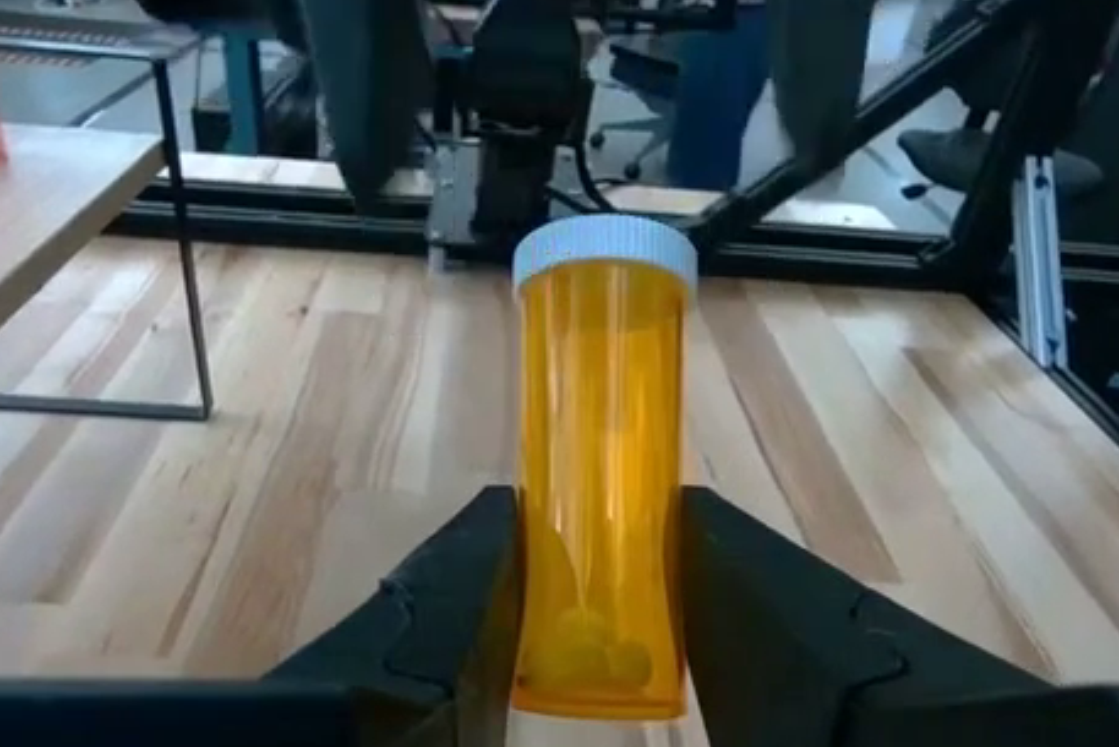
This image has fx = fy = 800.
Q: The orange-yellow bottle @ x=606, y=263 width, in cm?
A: 2.0 cm
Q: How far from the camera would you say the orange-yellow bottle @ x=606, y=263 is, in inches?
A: 3.9 in
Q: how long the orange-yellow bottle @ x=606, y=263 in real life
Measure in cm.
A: 6.0 cm
